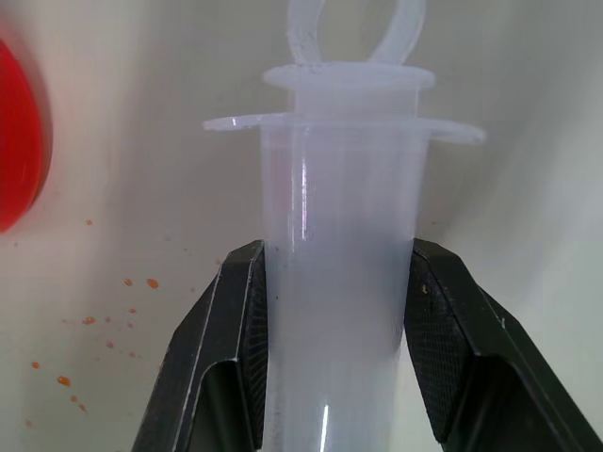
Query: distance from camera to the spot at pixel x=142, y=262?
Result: Maybe 11.7 centimeters.
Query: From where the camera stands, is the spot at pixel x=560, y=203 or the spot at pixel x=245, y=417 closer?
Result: Closer: the spot at pixel x=245, y=417
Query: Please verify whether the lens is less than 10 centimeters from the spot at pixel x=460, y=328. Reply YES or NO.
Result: YES
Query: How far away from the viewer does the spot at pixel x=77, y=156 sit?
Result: Depth: 11.2 centimeters.
